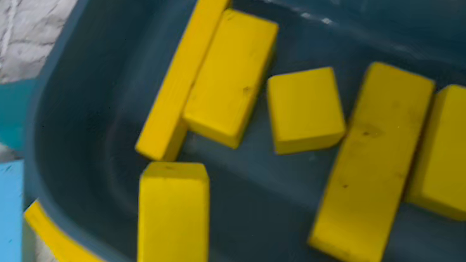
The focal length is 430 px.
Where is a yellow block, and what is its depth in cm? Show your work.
Position in the image: (362, 196)
Edge pixels: (341, 260), (402, 70)
Size in the image = sqrt((402 - 341)**2 + (260 - 70)**2) = 200 px
Real size ~ 8.9 cm
Distance = focal length * real size / size in the image = 430 * 8.9 / 200 = 19.1 cm
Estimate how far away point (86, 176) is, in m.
0.220
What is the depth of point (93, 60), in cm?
21.9
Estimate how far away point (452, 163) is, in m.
0.184
